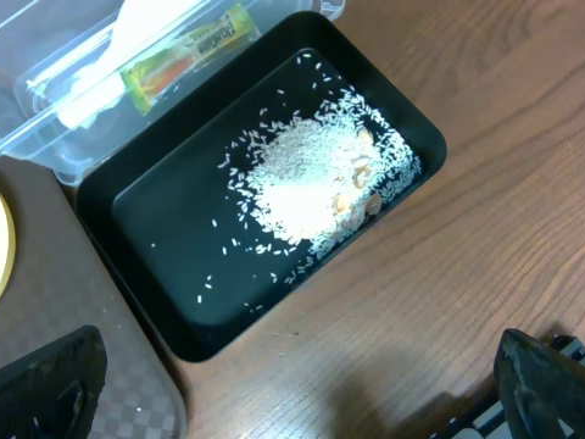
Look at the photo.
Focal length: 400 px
pixel (x=84, y=367) z distance from camera: 3 inches
pixel (x=3, y=129) distance from lens: 12 inches
more distant of pixel (x=102, y=18) / pixel (x=365, y=276): pixel (x=102, y=18)
pixel (x=117, y=288) camera range: 14 inches
pixel (x=433, y=43) depth estimate: 14 inches
real distance pixel (x=3, y=129) to pixel (x=117, y=288): 6 inches
Distance (pixel (x=84, y=367), pixel (x=365, y=276)): 10 inches
